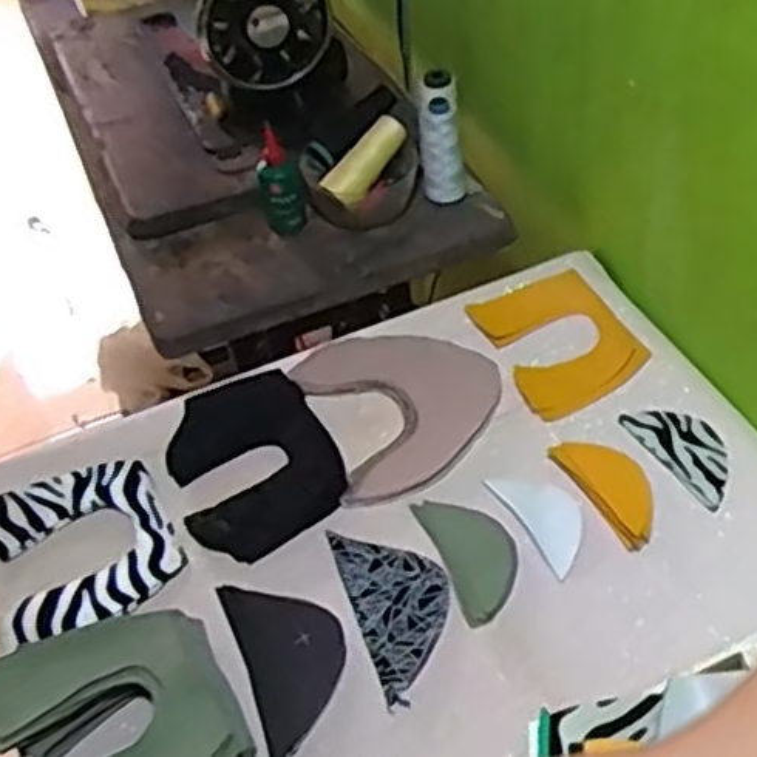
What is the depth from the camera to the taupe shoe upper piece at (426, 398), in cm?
83.9
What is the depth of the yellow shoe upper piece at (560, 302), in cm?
88.4
